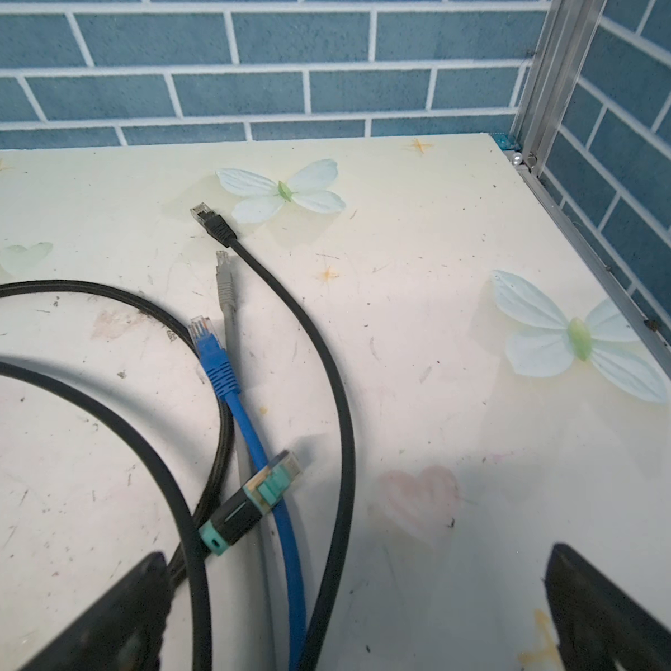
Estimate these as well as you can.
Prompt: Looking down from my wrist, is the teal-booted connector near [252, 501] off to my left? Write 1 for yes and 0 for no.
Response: 1

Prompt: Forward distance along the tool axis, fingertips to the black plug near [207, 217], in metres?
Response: 0.225 metres or so.

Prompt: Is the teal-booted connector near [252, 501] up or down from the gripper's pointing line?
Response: Shift down.

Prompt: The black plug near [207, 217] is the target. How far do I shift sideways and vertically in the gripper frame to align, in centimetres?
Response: Move 10.2 centimetres left and 4.5 centimetres up.

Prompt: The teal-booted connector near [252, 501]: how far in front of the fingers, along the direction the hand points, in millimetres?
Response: Approx. 46 millimetres.

